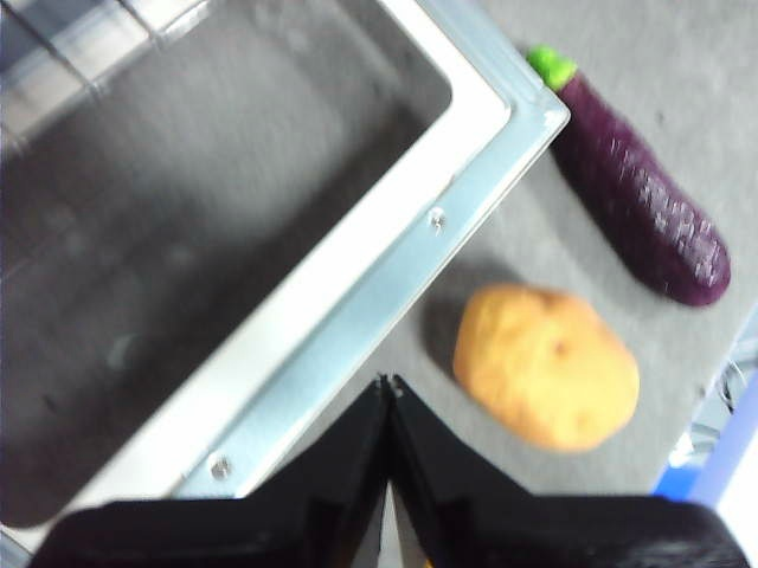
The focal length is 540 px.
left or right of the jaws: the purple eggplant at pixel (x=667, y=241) Looks like right.
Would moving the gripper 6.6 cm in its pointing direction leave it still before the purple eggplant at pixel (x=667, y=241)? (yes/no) Yes
